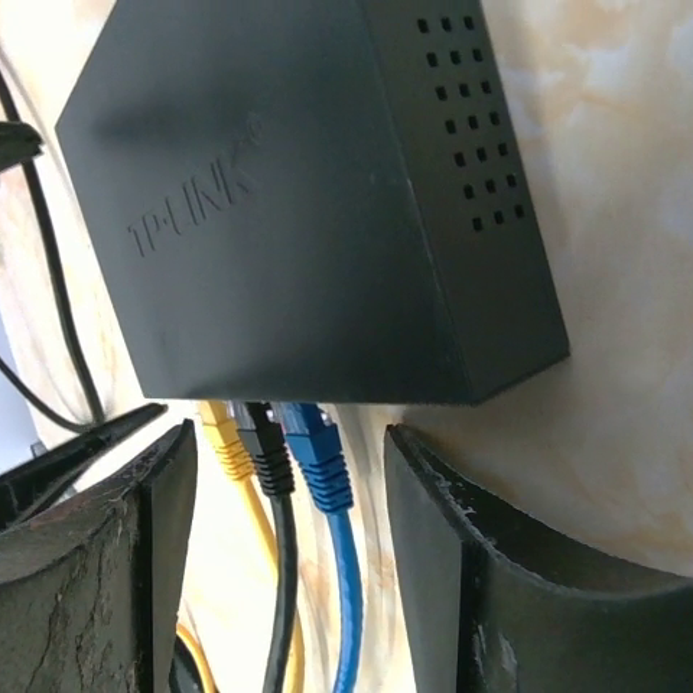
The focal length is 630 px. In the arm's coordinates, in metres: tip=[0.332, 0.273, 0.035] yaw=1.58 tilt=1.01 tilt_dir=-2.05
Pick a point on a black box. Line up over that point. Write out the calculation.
Black box: at (283, 130)
Where the gripper would land: (312, 428)
Offset right in the image ≈ 0.007 m (measured in the arm's xy plane; from this camera angle, the point appears left of the landing spot)
Offset up in the image ≈ 0.071 m
Image right, in the arm's axes = (cos(yaw), sin(yaw)) = (cos(1.58), sin(1.58)) = (-0.009, 1.000)
Image up, in the arm's axes = (-sin(yaw), cos(yaw)) = (-1.000, -0.009)
Move = offset right · image right + offset up · image up = 0.007 · (-0.009, 1.000) + 0.071 · (-1.000, -0.009) = (-0.071, 0.006) m
New position = tip + move = (0.332, 0.273) + (-0.071, 0.006) = (0.261, 0.279) m
Distance to move = √((-0.071)² + 0.006²) = 0.071 m
Lined up before the move (within 0.02 m)? 0.071 ≥ 0.02, so no
